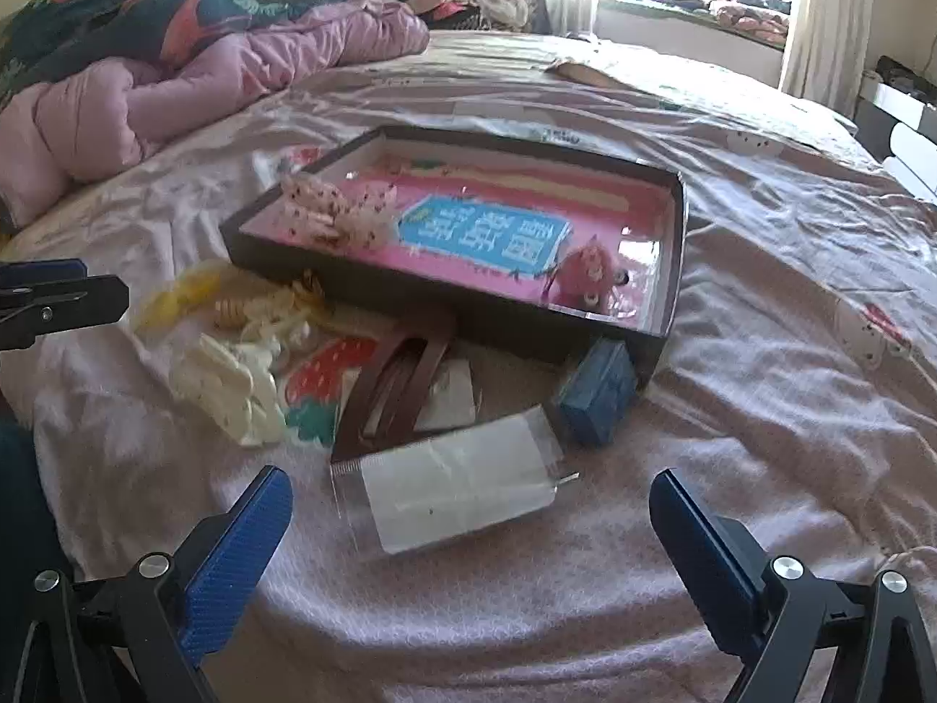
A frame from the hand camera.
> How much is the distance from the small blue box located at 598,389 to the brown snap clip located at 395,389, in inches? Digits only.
3.4
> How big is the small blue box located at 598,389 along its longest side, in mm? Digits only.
50
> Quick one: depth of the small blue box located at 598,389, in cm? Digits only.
18.0
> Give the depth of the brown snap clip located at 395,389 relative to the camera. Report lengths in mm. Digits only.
191
